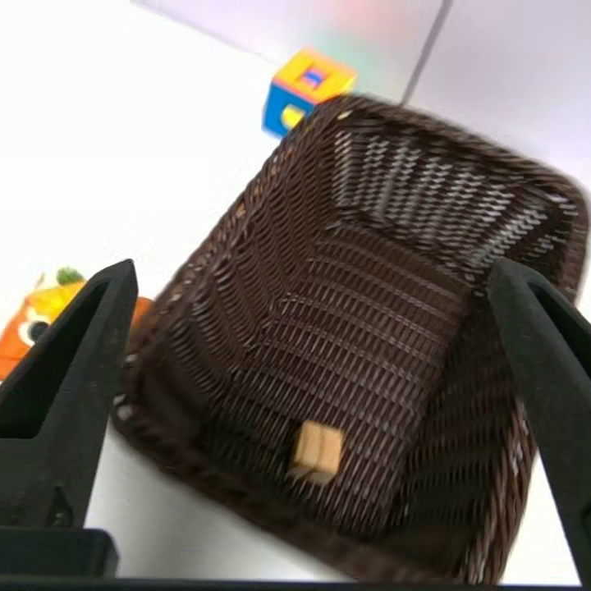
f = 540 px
The distance separating the small tan wooden block at pixel 317,450 and the basket at pixel 317,321 is roughly 10.7 cm.
The small tan wooden block is at a depth of 33.5 cm.
From the lens, the basket is about 40.8 cm away.
To fit around the small tan wooden block, the fingers should spread 2.9 cm.
